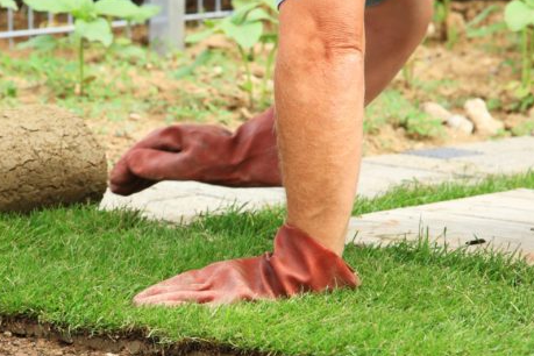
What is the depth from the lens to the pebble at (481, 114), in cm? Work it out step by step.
Opposite edges: (466, 99), (496, 135)
True size across the view ≈ 19.9 cm
Size in the image = √((496 - 466)² + (135 - 99)²) = 47 px
Focal length ≈ 1390 px
Distance = focal length × true size / size in the image = 1390 × 19.9 / 47 = 588.5 cm
